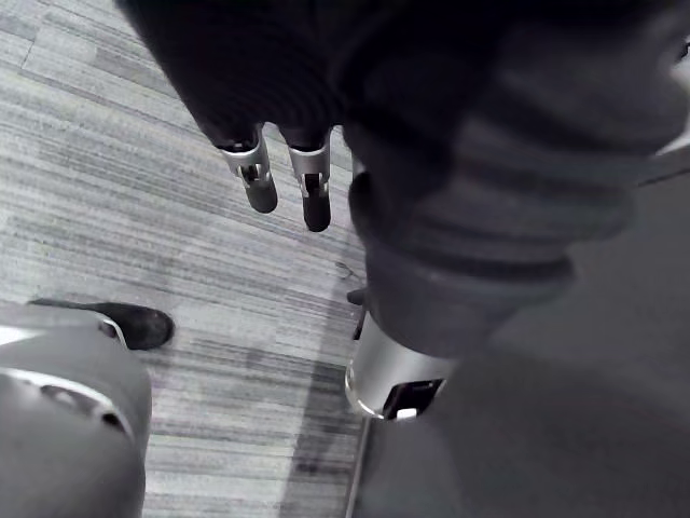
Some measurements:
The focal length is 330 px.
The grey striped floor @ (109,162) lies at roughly 51.3 cm from the camera.
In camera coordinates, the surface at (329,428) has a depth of 62.5 cm.
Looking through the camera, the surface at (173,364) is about 53.6 cm away.
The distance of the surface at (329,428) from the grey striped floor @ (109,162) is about 58.6 cm.
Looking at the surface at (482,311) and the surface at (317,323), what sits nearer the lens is the surface at (482,311).
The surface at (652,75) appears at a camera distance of 4.2 cm.
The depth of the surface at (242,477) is 57.4 cm.
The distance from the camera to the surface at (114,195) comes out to 51.3 cm.
